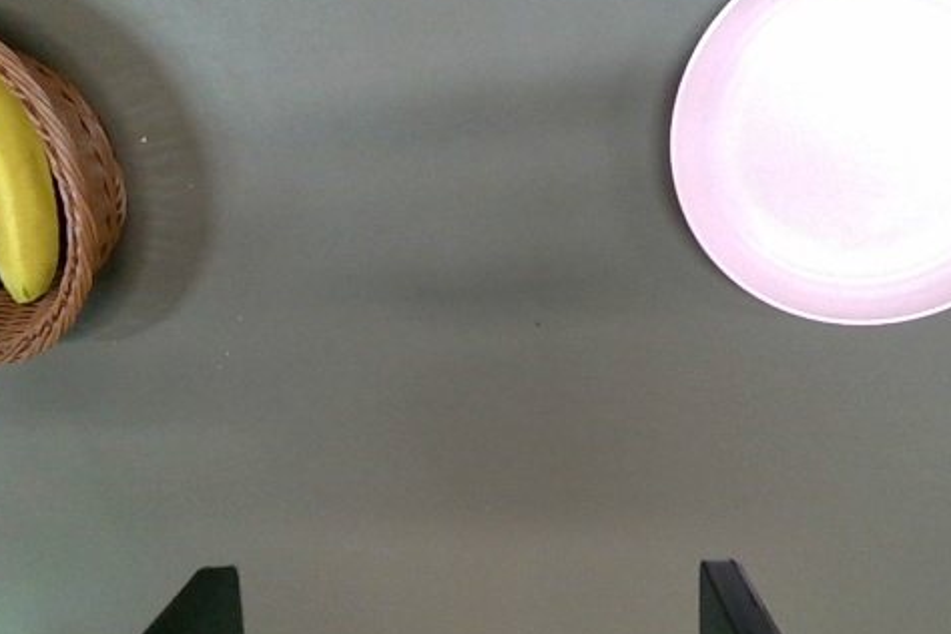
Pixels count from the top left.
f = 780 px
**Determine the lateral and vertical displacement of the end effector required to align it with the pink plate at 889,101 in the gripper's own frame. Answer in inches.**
Right 8 inches, up 5 inches

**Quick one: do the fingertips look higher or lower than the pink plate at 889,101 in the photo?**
Lower

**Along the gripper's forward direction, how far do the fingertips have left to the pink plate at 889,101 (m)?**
0.24 metres

